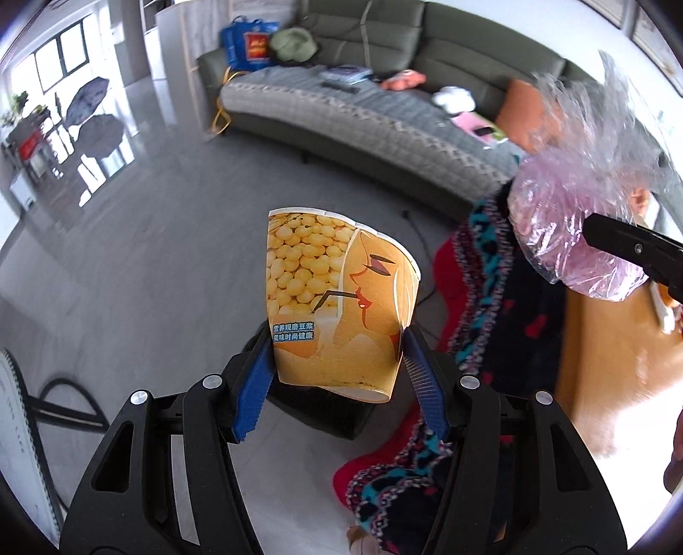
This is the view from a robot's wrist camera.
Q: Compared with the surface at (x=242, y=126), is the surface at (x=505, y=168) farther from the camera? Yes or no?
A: no
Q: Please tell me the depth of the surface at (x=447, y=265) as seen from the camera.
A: 76.4 cm
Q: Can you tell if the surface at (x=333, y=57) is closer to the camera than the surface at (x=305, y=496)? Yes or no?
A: no
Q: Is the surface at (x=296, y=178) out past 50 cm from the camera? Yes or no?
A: yes
